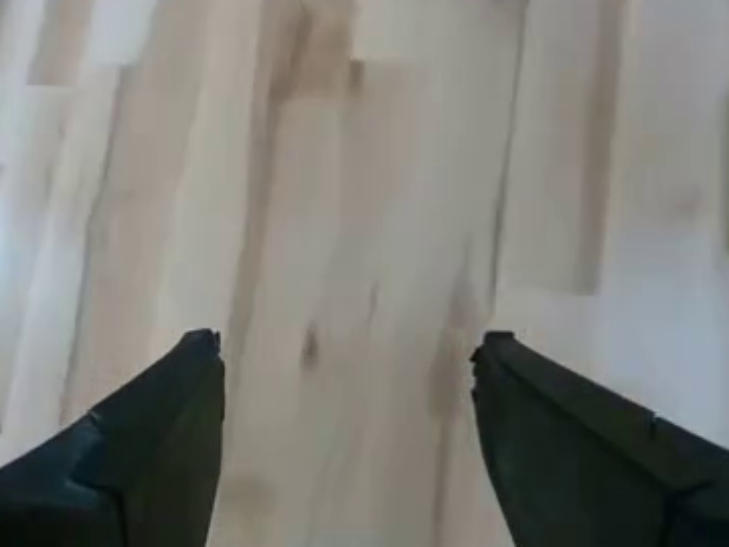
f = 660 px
Camera-to-spot at (499, 446) range (cm)? -> about 9.8 cm
Camera-to-spot at (100, 201) range (cm)? -> about 37.4 cm
Camera-to-spot at (23, 171) range (cm)? -> about 39.1 cm
Camera-to-spot at (655, 440) range (cm)? -> about 7.3 cm
